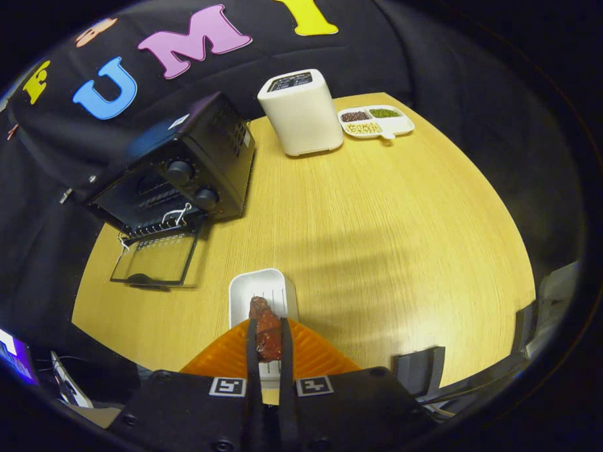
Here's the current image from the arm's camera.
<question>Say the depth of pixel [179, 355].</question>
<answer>roughly 24.0 cm</answer>
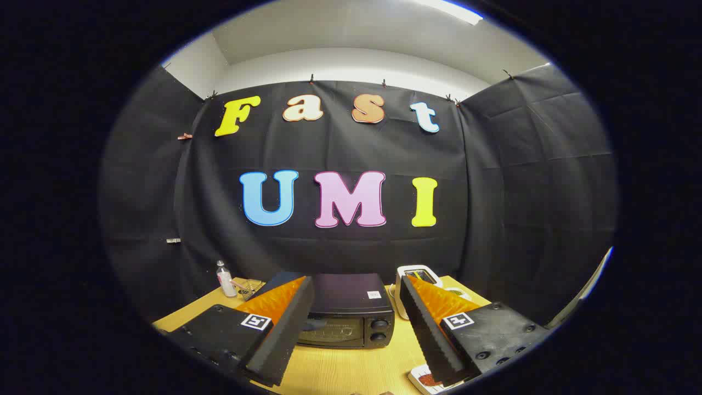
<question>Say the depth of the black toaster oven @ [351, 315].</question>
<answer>roughly 29.4 cm</answer>
